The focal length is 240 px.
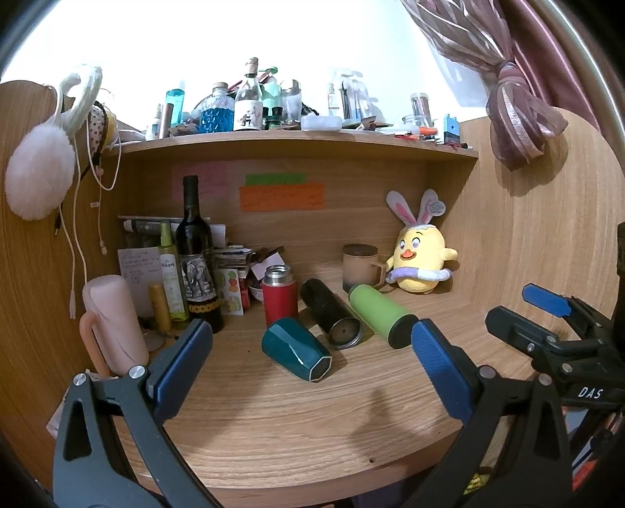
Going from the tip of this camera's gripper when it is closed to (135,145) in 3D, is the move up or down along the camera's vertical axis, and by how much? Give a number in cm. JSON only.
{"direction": "up", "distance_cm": 21.4}

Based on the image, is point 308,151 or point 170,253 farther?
point 308,151

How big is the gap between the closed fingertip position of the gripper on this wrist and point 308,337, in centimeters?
20.9

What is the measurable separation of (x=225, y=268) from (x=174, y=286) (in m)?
0.116

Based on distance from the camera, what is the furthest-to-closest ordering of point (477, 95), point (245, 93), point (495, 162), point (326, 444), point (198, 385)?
point (477, 95), point (495, 162), point (245, 93), point (198, 385), point (326, 444)

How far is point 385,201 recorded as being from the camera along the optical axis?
25.32 inches

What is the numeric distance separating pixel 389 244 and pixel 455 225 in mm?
203

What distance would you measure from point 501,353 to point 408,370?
19.5 centimetres

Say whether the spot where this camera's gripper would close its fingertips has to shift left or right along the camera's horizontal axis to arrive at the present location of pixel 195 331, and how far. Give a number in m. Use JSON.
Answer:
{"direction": "left", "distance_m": 0.050}

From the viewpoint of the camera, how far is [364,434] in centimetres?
21.0

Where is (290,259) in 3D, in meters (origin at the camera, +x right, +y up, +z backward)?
(-0.057, -0.017, -0.625)

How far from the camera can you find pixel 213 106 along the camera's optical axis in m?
0.336

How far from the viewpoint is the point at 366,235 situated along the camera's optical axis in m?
0.655

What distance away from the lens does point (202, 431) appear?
0.203 metres

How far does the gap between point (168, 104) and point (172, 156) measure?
4.31 inches

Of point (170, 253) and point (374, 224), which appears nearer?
point (170, 253)

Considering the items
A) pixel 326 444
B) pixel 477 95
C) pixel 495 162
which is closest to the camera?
pixel 326 444

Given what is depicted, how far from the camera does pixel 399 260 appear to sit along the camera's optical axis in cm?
59.5

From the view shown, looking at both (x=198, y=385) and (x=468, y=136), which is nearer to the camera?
(x=198, y=385)

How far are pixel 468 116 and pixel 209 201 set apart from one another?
72.7cm

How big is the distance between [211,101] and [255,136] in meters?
0.125

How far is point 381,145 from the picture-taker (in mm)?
394

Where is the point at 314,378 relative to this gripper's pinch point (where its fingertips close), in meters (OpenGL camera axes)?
(0.003, -0.138, -0.169)

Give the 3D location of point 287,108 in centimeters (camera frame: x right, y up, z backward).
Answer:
(-5.2, 30.2, -43.4)

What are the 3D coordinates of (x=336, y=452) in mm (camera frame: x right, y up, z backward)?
(27, -213, -189)

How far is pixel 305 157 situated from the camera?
549mm

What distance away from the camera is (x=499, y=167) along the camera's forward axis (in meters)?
0.371
